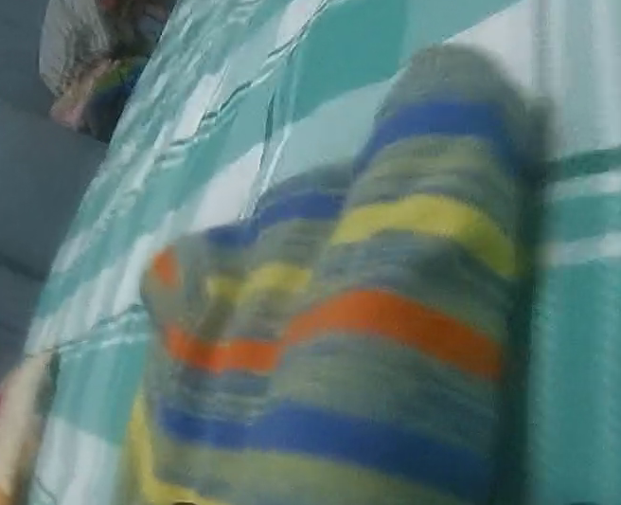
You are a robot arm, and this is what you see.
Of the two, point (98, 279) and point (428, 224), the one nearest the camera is point (428, 224).
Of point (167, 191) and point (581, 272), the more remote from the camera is point (167, 191).
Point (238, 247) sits 23.4 cm from the camera.
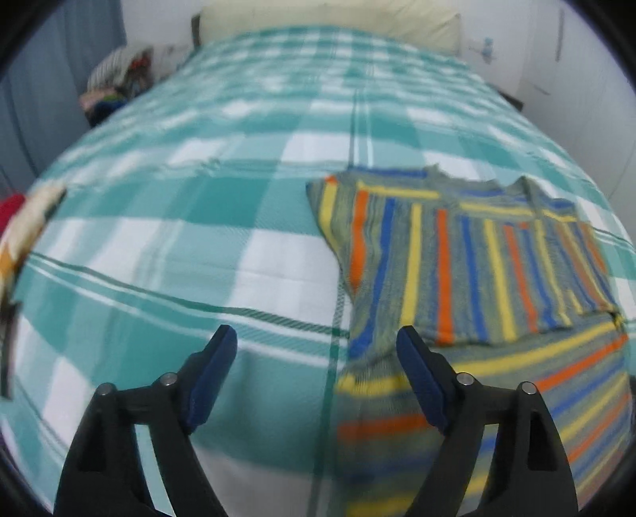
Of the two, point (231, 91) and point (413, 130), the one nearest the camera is point (413, 130).
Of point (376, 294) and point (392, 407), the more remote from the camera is point (376, 294).
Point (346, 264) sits 16.5 cm from the camera.
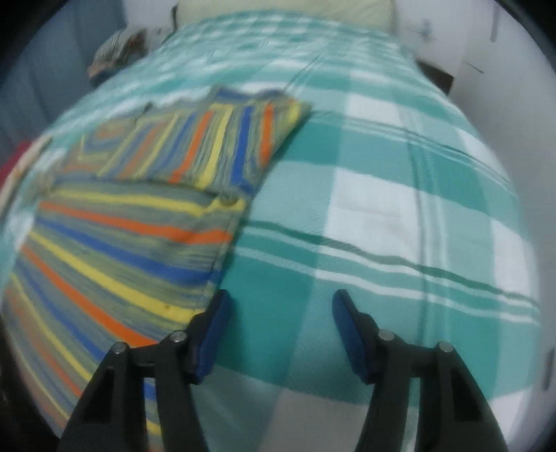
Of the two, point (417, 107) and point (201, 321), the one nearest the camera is point (201, 321).
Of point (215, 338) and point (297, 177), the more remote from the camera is point (297, 177).
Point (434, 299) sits 11.0 cm from the camera.
